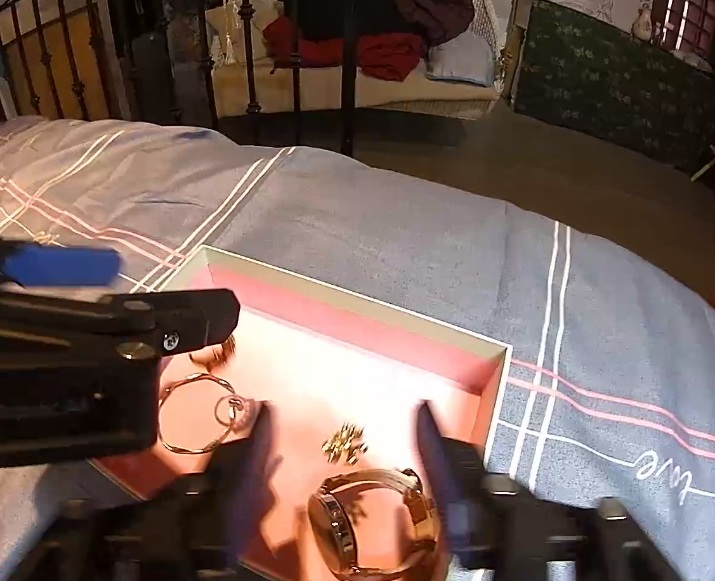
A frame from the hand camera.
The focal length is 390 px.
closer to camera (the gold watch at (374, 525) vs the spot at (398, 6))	the gold watch at (374, 525)
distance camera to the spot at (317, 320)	25 centimeters
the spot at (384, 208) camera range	37 centimeters
